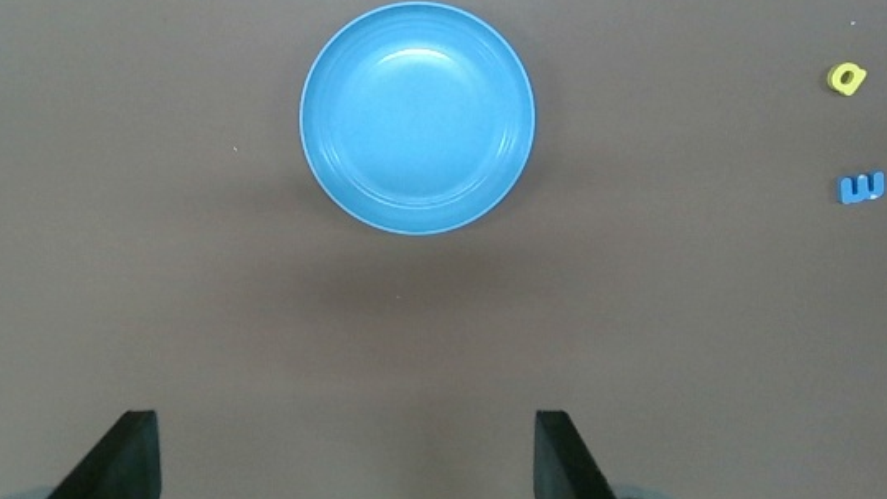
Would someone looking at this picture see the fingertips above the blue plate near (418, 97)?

no

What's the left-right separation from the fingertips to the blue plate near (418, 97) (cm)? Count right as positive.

4

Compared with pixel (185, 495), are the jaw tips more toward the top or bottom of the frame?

top

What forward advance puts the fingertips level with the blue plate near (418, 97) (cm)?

40

